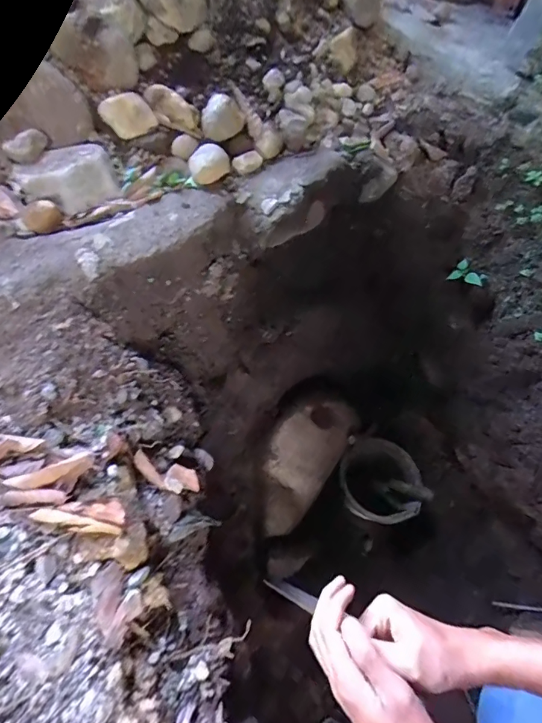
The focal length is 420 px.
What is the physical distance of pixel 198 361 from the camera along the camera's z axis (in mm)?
804

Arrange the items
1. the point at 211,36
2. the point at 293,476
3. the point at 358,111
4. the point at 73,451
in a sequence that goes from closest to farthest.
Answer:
the point at 73,451
the point at 211,36
the point at 358,111
the point at 293,476

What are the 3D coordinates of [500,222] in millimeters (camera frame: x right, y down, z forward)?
(483, -293, 873)

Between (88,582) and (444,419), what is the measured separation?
0.964m

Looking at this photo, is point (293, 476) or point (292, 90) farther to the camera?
point (293, 476)

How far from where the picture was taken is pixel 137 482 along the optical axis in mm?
589

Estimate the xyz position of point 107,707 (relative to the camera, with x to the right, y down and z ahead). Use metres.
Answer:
(-0.160, 0.334, 0.423)

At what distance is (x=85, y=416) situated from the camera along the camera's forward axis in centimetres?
56.6

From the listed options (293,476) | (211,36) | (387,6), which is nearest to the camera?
(211,36)

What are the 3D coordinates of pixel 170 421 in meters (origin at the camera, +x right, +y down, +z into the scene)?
(-0.160, 0.094, 0.664)

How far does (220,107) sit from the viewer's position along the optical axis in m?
0.703

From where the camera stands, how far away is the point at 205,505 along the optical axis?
48.10 inches

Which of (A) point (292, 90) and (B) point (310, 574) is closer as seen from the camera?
(A) point (292, 90)

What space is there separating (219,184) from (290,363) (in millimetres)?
576

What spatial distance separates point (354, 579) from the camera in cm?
130.7

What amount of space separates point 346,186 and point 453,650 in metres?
0.716

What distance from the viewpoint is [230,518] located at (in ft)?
4.165

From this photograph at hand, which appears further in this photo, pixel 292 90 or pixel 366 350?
pixel 366 350

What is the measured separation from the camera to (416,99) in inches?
35.09

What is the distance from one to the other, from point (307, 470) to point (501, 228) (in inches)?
31.39

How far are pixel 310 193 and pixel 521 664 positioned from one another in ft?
2.271

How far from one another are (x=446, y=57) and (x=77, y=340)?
38.41 inches

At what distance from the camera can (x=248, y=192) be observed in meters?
0.708
